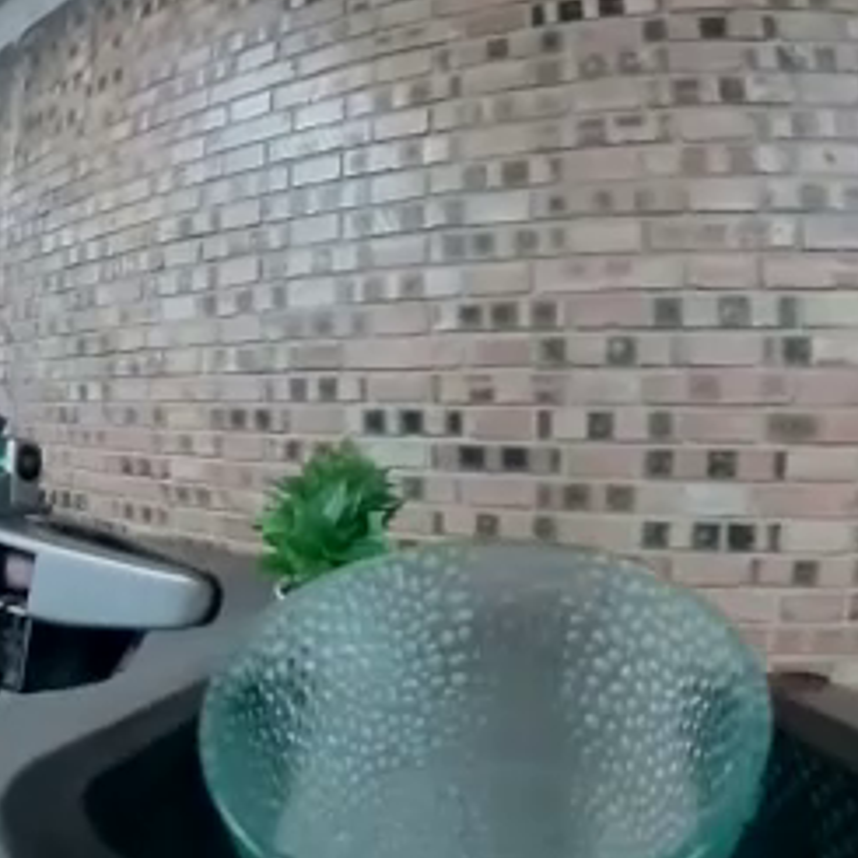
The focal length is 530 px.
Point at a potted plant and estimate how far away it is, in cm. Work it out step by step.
Location: (327, 516)
Endpoints: (263, 536), (390, 484)
Size in the image = sqrt((390 - 263)^2 + (536 - 484)^2) = 137 px
True size: about 17.8 cm
Distance from the camera = focal length * true size / size in the image = 530 * 17.8 / 137 = 68.9 cm
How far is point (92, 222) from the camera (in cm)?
114.4
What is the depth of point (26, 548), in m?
0.17
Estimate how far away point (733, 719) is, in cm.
6.7
